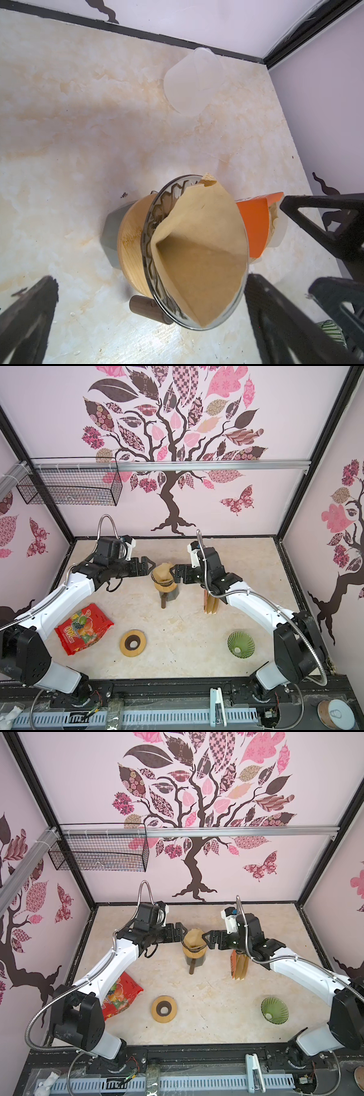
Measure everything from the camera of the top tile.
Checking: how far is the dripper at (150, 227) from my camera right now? Maybe 5.7 inches.
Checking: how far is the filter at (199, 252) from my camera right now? Maybe 8.3 inches.
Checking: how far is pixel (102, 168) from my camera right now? Maybe 11.7 inches.
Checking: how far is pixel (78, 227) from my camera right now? Maybe 10.3 inches.
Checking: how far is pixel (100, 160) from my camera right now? Maybe 11.7 inches.
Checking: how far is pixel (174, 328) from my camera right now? Maybe 12.4 inches.
